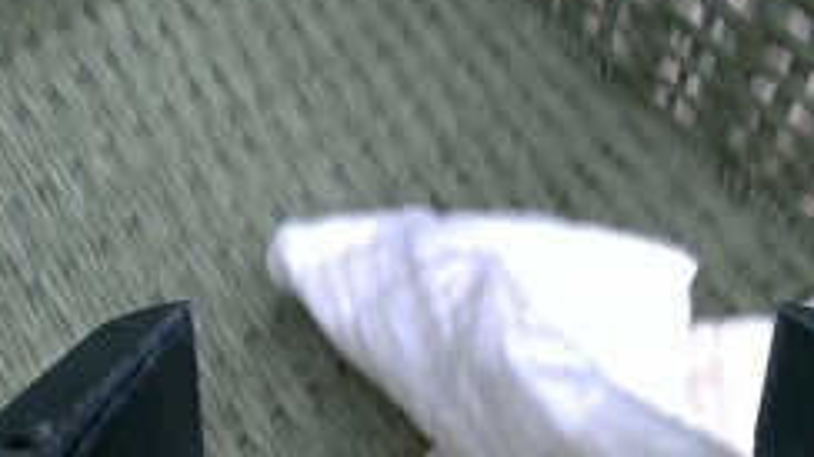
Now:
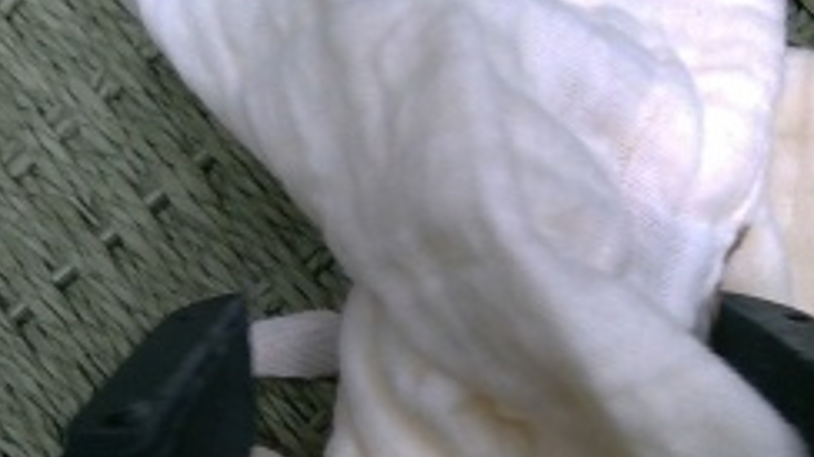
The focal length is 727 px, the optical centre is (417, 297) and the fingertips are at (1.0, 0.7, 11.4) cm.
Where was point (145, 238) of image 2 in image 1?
[264, 436]
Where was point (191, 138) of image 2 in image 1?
[305, 367]
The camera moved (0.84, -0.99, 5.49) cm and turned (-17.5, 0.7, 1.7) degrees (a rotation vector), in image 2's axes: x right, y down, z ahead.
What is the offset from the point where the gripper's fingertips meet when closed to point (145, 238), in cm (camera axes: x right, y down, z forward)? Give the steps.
In image 1: (264, 436)
Lens distortion: small
Without the rotation = (264, 436) rotated by (17.5, -0.7, -1.7) degrees = (257, 217)
Disparity in x = 257 − 145 = 112 px
Pixels from centre = 257 − 417 = -160 px
Depth = (focal length × move right − pixels from centre × move ahead) ÷ disparity = (727 × 0.84 − (-160) × 5.49) ÷ 112 = (610.68 − (-878.4)) ÷ 112 = 1489.08 ÷ 112 = 13.3 cm
Right of the camera = (x − centre x) × depth ÷ focal length = (145 − 417) × 13.3 ÷ 727 = -5.0 cm
Down from the camera = (y − centre y) × depth ÷ focal length = (238 − 297) × 13.3 ÷ 727 = -1.1 cm
Offset = (right, down, depth) − fingertips = (-5.0, -1.1, 13.3) − (1.0, 0.7, 11.4) = (-6.0, -1.8, 1.9) cm
Would closing now pinch that exact spot? no
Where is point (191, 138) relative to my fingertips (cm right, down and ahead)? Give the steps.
In image 1: (305, 367)
Lens distortion: small
Without the rotation = (305, 367) rotated by (17.5, -0.7, -1.7) degrees = (293, 146)
Disparity in x = 293 − 191 = 102 px
Pixels from centre = 293 − 417 = -124 px
Depth = (focal length × move right − pixels from centre × move ahead) ÷ disparity = (727 × 0.84 − (-124) × 5.49) ÷ 102 = (610.68 − (-680.76)) ÷ 102 = 1291.44 ÷ 102 = 12.7 cm
Right of the camera = (x − centre x) × depth ÷ focal length = (191 − 417) × 12.7 ÷ 727 = -3.9 cm
Down from the camera = (y − centre y) × depth ÷ focal length = (138 − 297) × 12.7 ÷ 727 = -2.8 cm
Offset = (right, down, depth) − fingertips = (-3.9, -2.8, 12.7) − (1.0, 0.7, 11.4) = (-4.9, -3.5, 1.3) cm
Would closing now pinch that exact spot? no
